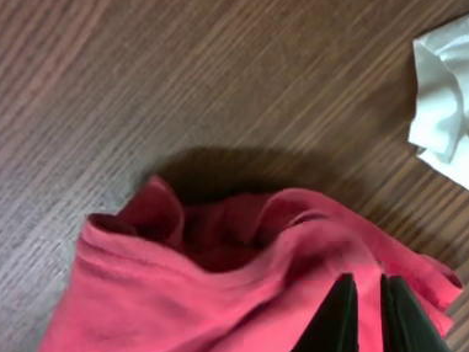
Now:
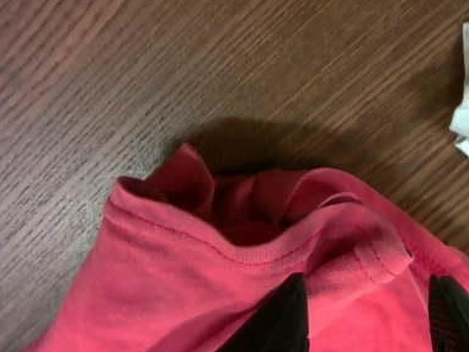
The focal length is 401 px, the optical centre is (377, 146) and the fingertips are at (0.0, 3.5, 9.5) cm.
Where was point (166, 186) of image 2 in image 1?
[137, 219]
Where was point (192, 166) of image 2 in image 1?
[161, 198]
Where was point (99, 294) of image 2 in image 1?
[76, 333]
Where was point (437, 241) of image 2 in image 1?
[408, 251]
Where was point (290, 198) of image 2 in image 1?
[259, 220]
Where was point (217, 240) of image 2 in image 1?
[189, 269]
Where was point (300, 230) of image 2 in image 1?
[272, 251]
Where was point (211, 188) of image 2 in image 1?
[180, 218]
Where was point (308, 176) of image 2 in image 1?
[276, 198]
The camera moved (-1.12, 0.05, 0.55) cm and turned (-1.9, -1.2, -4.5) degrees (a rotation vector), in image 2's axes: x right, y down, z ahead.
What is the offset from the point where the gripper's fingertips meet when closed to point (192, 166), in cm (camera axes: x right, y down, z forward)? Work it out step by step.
In image 1: (161, 198)
Lens distortion: small, but the parallax is too slight for a reliable depth
Estimated depth ~ 14.5 cm
Right of the camera = (x - centre x) * depth / focal length = (192 - 377) * 14.5 / 401 = -6.7 cm
Down from the camera = (y - centre y) * depth / focal length = (166 - 146) * 14.5 / 401 = 0.7 cm
From the fingertips = (right, down, depth) - fingertips = (-6.7, 0.7, 14.5) - (0.0, 3.5, 9.5) = (-6.7, -2.8, 5.0) cm
If I closed now, would that point be between the fingertips? no
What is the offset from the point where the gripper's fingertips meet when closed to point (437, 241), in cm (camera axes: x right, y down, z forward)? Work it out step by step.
In image 1: (408, 251)
Lens distortion: small
Corrected for the turn = (408, 251) rotated by (1.9, 1.2, 4.5) degrees = (408, 239)
Disparity in x = 408 - 437 = -29 px
Pixels from centre = 408 - 377 = 31 px
Depth = (focal length * move right - pixels from centre * move ahead) / disparity = (401 * (-1.12) - 31 * 0.55) / (-29) = (-449.12 - 17.05) / (-29) = -466.17 / (-29) = 16.1 cm
Right of the camera = (x - centre x) * depth / focal length = (437 - 377) * 16.1 / 401 = 2.4 cm
Down from the camera = (y - centre y) * depth / focal length = (241 - 146) * 16.1 / 401 = 3.8 cm
From the fingertips = (right, down, depth) - fingertips = (2.4, 3.8, 16.1) - (0.0, 3.5, 9.5) = (2.4, 0.3, 6.6) cm
If I closed now, would that point be between the fingertips? no
